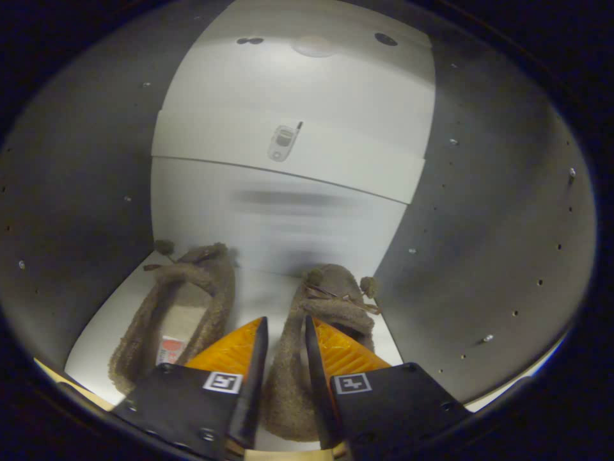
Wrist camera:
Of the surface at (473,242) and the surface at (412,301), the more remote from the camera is the surface at (412,301).
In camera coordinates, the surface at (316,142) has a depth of 20.4 cm.
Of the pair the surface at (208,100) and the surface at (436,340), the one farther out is the surface at (208,100).
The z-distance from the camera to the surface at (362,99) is 18.4 cm.
